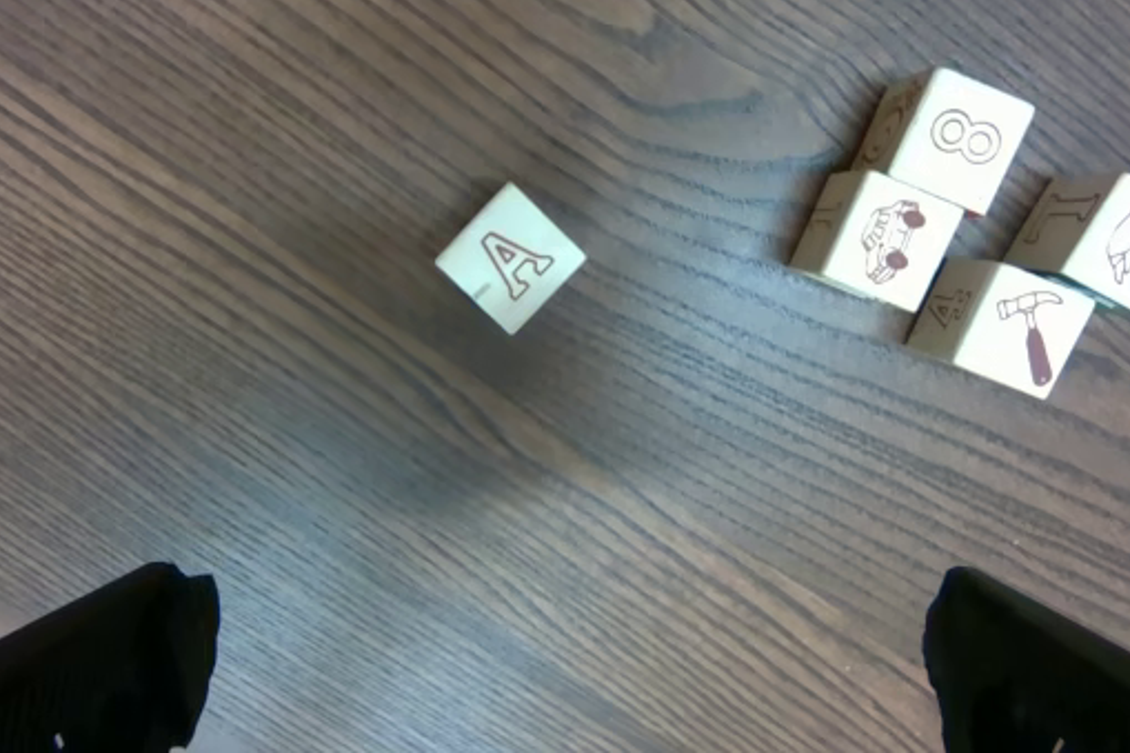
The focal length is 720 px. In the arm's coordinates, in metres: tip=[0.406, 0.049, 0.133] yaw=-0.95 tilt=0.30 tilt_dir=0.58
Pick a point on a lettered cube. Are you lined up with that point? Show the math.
Lettered cube: pixel (1111, 234)
Going straight down, the gripper lands at: (536, 394)
Error right in the image ≈ 0.155 m
Error up in the image ≈ 0.053 m
Image right, in the arm's axes = (cos(yaw), sin(yaw)) = (cos(-0.95), sin(-0.95)) = (0.582, -0.813)
Image up, in the arm's axes = (-sin(yaw), cos(yaw)) = (0.813, 0.582)
Move = error right × image right + error up × image up = 0.155 × (0.582, -0.813) + 0.053 × (0.813, 0.582) = (0.133, -0.095) m
Target = tip + move = (0.406, 0.049) + (0.133, -0.095) = (0.539, -0.046) m
Length of the move = √(0.133² + (-0.095)²) = 0.163 m
Lined up (within 0.02 m)? 0.163 ≥ 0.02, so no
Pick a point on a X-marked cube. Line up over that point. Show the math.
X-marked cube: pixel (509, 260)
Going straight down, the gripper lands at: (536, 394)
Error right in the image ≈ -0.008 m
Error up in the image ≈ 0.044 m
Image right, in the arm's axes = (cos(yaw), sin(yaw)) = (cos(-0.95), sin(-0.95)) = (0.582, -0.813)
Image up, in the arm's axes = (-sin(yaw), cos(yaw)) = (0.813, 0.582)
Move = error right × image right + error up × image up = -0.008 × (0.582, -0.813) + 0.044 × (0.813, 0.582) = (0.031, 0.032) m
Target = tip + move = (0.406, 0.049) + (0.031, 0.032) = (0.437, 0.081) m
Length of the move = √(0.031² + 0.032²) = 0.045 m
Already lined up (within 0.02 m)? 0.045 ≥ 0.02, so no
